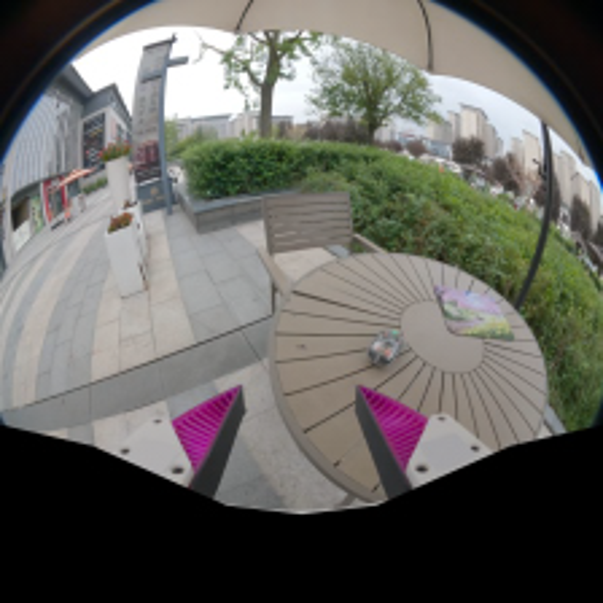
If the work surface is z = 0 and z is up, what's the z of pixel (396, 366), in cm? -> 0.0
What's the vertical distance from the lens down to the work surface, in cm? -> 37.0
